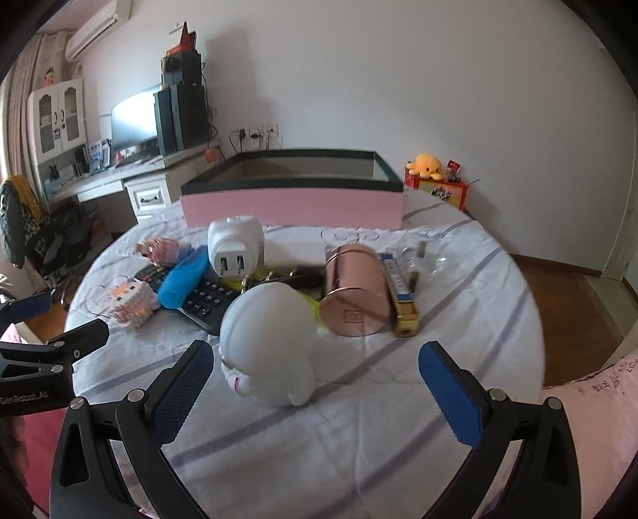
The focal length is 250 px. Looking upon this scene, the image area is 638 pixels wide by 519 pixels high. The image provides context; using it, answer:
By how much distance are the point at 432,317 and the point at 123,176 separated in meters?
1.330

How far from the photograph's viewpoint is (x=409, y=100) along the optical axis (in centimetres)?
100.3

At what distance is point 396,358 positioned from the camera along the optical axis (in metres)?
0.141

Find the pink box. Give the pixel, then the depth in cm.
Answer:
[295, 204], 27.4 cm

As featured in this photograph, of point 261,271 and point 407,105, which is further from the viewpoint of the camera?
point 407,105

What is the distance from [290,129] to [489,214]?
53.16 inches

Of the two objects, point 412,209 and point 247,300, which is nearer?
point 247,300

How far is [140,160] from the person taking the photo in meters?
1.026

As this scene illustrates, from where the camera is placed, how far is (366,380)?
5.14 inches

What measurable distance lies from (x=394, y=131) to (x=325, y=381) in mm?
1362

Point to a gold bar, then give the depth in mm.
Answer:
(401, 295), 164 mm

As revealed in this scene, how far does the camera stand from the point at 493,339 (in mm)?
143

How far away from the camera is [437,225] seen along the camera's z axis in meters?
0.291

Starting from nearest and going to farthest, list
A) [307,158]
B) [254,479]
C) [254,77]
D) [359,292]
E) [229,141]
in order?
1. [254,479]
2. [359,292]
3. [307,158]
4. [254,77]
5. [229,141]

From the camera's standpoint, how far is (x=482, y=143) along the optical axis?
1.045 metres

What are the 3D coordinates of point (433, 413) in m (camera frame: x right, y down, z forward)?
(0.066, 0.077, 0.108)

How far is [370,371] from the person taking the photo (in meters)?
0.135

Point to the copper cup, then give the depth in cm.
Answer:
[354,292], 14.4 cm

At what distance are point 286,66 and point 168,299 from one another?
138.9cm

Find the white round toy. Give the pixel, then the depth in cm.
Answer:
(267, 340), 9.4 cm

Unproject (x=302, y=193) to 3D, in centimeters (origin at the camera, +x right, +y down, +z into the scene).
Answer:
(-1.3, -8.9, 26.6)
